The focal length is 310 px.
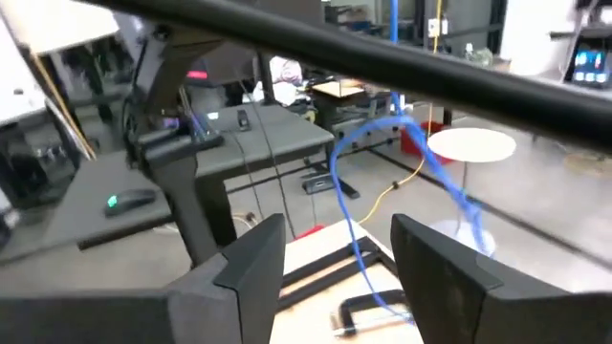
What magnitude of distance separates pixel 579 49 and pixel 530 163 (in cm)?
111.4

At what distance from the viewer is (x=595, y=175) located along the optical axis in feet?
7.681

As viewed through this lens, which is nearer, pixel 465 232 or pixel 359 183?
pixel 465 232

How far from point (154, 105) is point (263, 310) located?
382 mm

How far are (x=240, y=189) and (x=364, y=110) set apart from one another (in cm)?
160.6

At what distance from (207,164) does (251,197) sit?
1.858 m

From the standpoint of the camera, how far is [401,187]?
2.514m

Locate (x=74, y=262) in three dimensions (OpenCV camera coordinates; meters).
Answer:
(-1.619, 0.609, 2.075)

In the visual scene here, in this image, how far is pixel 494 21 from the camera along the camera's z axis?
461.1 centimetres

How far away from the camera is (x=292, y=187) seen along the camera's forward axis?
2714mm

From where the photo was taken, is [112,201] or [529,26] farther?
[529,26]

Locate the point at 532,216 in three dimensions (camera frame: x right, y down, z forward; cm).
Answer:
(144.6, 28.6, 200.5)

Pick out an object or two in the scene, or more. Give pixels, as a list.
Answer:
- wire (385, 192)

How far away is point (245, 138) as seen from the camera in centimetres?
96.6

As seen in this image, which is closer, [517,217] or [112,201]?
[112,201]

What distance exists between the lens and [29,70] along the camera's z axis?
227.1cm

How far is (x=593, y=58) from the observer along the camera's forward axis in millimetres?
2605

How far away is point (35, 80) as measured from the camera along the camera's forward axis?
2314mm
